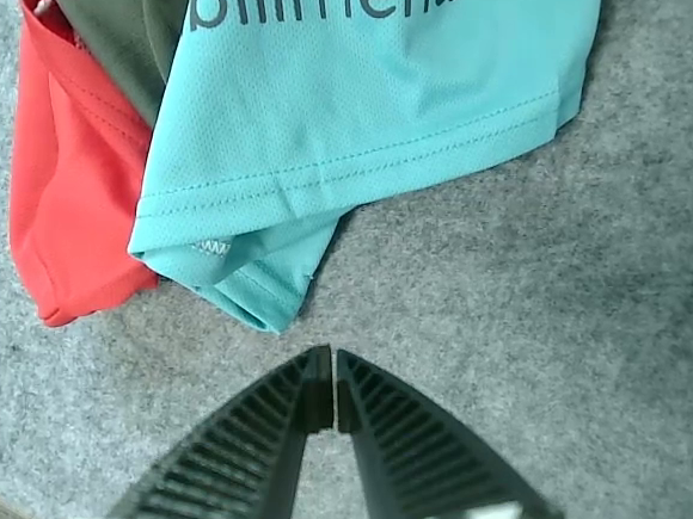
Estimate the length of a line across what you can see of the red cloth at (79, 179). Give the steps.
True span ≈ 10.0 cm
Endpoints: (74, 33), (85, 314)
Span in the image = √((85 − 74)² + (314 − 33)²) = 281 px
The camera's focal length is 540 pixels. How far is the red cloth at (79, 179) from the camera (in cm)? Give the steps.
Distance from the camera = focal length × true span / span in the image = 540 × 10.0 / 281 = 19.2 cm
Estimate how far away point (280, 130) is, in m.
0.17
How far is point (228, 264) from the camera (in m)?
0.18
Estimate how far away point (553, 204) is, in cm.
20.3
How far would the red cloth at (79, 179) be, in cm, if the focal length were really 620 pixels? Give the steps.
Distance from the camera = focal length × true span / span in the image = 620 × 10.0 / 281 = 22.1 cm
